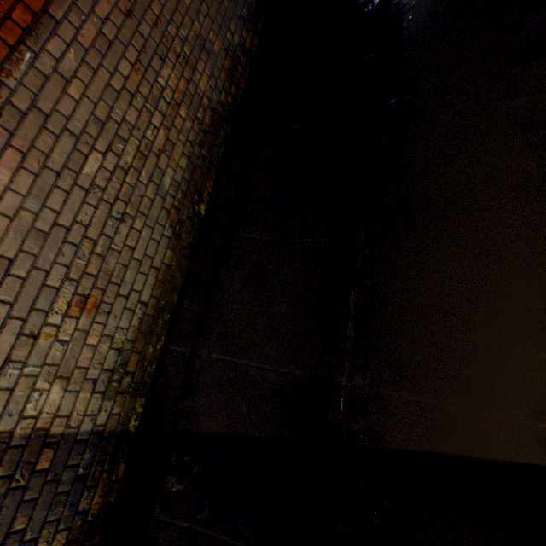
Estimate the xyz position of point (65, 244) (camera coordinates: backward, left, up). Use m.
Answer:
(-1.84, 1.40, 0.19)

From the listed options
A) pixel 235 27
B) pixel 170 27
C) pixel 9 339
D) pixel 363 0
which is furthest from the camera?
pixel 363 0

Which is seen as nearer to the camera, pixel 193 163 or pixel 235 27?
pixel 193 163

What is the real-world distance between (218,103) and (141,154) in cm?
131

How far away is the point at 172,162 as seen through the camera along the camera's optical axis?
2.56 m

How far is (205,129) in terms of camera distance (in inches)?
115

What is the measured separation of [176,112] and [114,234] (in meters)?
1.36

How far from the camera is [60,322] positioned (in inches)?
71.4

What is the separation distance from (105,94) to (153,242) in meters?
1.16

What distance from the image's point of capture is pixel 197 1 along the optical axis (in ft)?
9.32

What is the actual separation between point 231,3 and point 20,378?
434 centimetres

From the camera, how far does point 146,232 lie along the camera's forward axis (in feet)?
7.66

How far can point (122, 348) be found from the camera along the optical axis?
7.06ft

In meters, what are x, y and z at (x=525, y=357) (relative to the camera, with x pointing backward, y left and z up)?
(-1.71, -1.59, -0.53)

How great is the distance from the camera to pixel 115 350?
2109 millimetres

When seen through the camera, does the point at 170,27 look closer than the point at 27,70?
No

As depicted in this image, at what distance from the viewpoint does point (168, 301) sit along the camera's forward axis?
2508mm

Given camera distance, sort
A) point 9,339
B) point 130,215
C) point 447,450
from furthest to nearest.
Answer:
point 130,215 → point 447,450 → point 9,339

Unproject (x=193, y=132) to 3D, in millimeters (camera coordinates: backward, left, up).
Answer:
(-2773, 810, 1426)

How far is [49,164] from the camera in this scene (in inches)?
69.8

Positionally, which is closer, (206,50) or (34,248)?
(34,248)

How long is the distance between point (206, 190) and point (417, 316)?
2337mm

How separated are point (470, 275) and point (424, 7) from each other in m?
3.52
